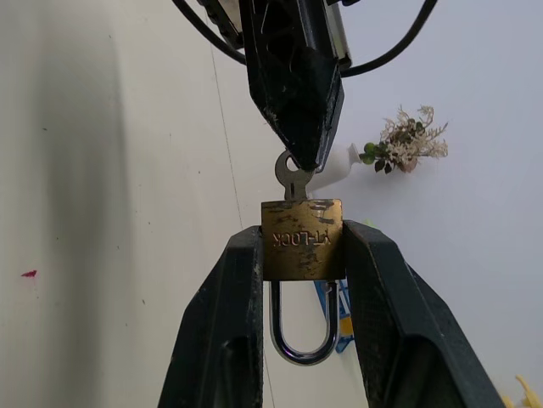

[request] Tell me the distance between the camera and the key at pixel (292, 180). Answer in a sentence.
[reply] Seen from the camera, the key at pixel (292, 180) lies at a depth of 11 centimetres.
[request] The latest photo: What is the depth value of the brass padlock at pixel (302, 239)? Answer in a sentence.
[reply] The depth of the brass padlock at pixel (302, 239) is 10 centimetres.
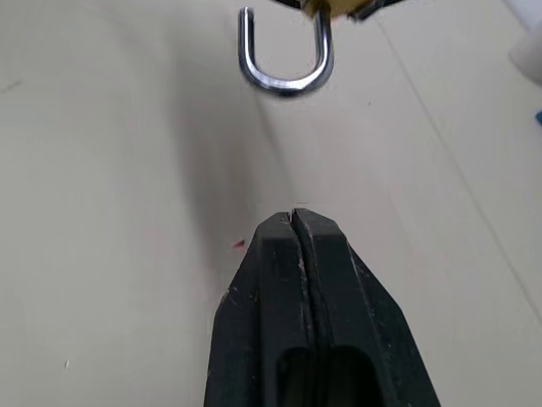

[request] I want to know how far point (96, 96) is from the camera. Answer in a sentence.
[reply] The camera sees point (96, 96) at a depth of 22 centimetres.
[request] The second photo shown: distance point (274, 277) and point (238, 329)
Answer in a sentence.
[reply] Taking depth into account, point (274, 277) and point (238, 329) are 1 centimetre apart.
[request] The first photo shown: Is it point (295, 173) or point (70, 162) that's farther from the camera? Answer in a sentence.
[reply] Of the two, point (295, 173) and point (70, 162), the farther is point (70, 162).
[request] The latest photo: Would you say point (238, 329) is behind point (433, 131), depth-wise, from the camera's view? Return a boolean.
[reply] false
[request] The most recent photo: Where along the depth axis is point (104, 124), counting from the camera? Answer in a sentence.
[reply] Point (104, 124) sits 22 centimetres from the camera.
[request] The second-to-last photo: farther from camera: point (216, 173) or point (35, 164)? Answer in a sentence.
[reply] Comparing how far point (216, 173) and point (35, 164) are from the camera, the farther is point (216, 173).
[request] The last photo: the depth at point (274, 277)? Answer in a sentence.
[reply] From where the picture was taken, point (274, 277) is about 7 centimetres away.
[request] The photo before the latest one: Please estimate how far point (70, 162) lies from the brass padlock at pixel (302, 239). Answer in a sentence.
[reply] Point (70, 162) and the brass padlock at pixel (302, 239) are 16 centimetres apart.
